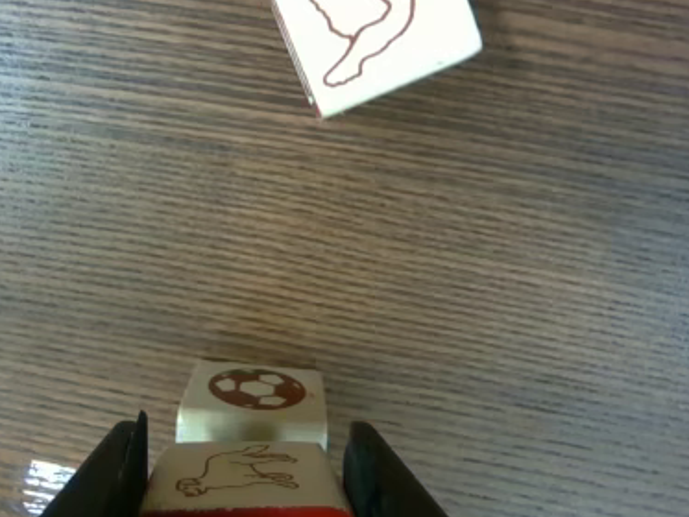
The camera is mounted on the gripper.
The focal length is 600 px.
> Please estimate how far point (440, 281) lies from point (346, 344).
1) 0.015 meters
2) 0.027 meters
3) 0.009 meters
2) 0.027 meters
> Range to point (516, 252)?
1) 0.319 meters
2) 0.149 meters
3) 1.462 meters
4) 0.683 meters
2) 0.149 meters
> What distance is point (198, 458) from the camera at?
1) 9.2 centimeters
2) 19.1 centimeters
1) 9.2 centimeters
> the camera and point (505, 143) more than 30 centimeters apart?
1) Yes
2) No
2) No
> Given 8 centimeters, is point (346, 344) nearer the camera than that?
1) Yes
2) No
2) No
